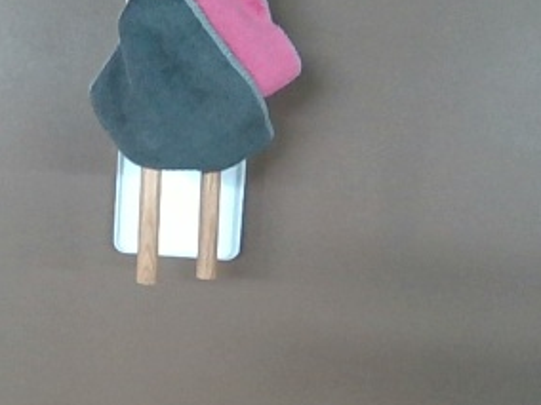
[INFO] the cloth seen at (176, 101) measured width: 0.100 metres.
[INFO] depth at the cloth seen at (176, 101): 0.481 metres.
